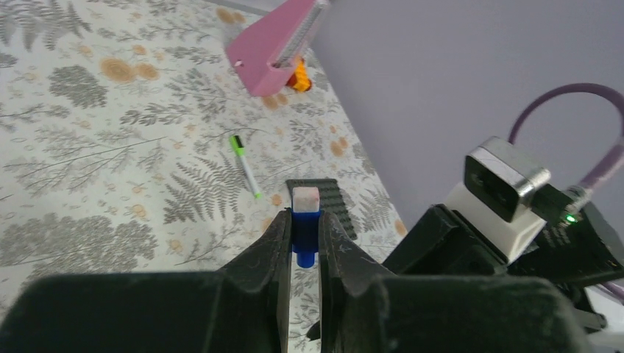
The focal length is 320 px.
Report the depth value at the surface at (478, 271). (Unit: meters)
0.190 m

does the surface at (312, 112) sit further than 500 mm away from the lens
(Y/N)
Y

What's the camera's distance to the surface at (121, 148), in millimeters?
385 mm

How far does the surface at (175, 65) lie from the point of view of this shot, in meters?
0.497 m

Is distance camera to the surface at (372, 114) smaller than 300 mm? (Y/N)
N

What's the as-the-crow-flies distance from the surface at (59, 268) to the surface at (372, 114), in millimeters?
693 mm

